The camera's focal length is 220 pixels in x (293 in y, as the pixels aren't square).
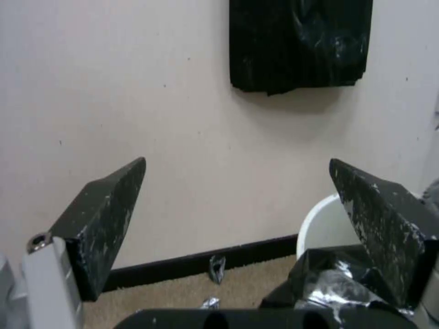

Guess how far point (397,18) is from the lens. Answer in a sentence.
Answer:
The depth is 532 millimetres.
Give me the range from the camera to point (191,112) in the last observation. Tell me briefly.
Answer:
545 millimetres from the camera.
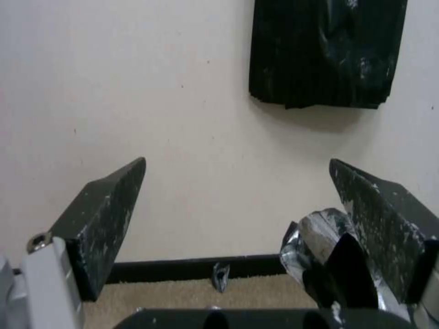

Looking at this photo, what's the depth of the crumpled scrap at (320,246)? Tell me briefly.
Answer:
About 304 millimetres.
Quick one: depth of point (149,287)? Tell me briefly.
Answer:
Maybe 653 millimetres.
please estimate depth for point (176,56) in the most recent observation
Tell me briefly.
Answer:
Around 493 millimetres.
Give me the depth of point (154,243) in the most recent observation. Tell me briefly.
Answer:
Roughly 639 millimetres.
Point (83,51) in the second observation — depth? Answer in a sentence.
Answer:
That's 479 millimetres.
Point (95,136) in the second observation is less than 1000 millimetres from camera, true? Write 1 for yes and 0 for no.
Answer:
1
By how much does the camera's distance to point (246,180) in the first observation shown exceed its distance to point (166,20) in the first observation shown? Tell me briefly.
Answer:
Around 142 millimetres deeper.
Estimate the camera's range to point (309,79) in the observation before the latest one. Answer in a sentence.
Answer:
It's 500 millimetres away.
